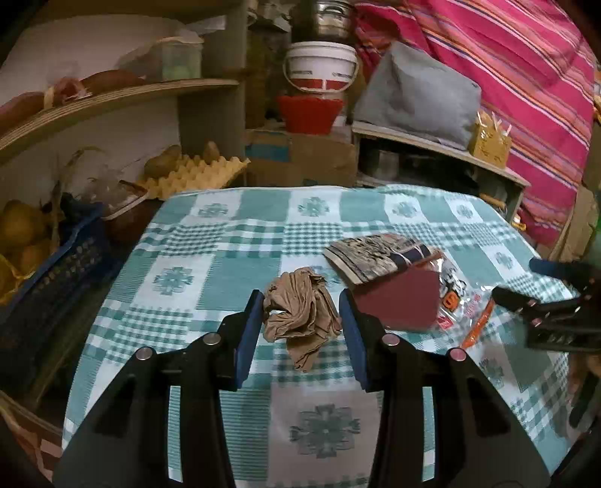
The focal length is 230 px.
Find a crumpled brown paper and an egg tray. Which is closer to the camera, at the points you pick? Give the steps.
Crumpled brown paper: pixel (301, 319), depth ~ 11.0 cm
Egg tray: pixel (192, 173), depth ~ 60.5 cm
Comparison: 11.0 < 60.5
Answer: crumpled brown paper
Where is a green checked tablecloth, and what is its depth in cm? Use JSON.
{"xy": [210, 270], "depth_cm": 24.5}
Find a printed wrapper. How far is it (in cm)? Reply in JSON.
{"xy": [379, 259], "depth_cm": 20.3}
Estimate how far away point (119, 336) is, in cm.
15.9
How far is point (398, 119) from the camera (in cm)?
77.3
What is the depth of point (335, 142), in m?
0.636
